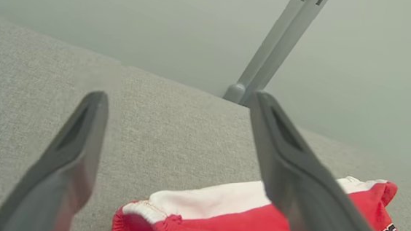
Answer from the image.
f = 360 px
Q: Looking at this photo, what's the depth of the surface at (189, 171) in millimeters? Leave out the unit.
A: 328
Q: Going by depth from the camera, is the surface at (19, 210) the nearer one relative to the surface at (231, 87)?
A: Yep
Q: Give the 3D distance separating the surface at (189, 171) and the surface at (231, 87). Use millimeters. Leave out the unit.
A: 514
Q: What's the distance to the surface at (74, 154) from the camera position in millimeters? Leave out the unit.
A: 79
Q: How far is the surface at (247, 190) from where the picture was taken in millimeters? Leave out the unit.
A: 318
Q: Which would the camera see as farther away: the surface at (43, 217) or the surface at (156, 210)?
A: surface at (156, 210)
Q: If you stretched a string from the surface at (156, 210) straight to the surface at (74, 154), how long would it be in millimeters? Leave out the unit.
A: 157
